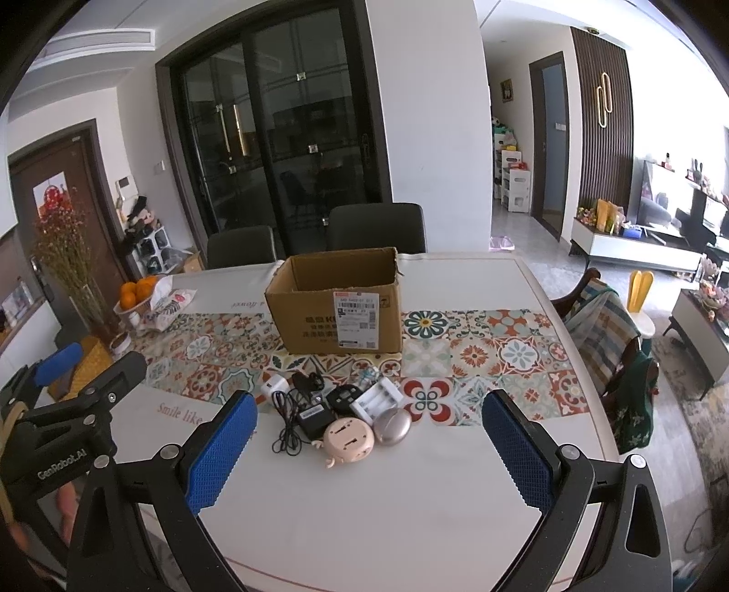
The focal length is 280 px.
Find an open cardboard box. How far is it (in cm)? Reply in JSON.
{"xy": [336, 305], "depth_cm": 47.1}
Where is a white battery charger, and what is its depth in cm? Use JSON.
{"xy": [378, 400], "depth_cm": 43.0}
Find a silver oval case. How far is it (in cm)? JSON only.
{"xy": [393, 425], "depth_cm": 37.9}
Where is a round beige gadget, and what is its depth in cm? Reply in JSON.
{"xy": [348, 439], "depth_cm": 36.2}
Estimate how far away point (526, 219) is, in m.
3.090
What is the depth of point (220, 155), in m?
1.623
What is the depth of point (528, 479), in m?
0.067
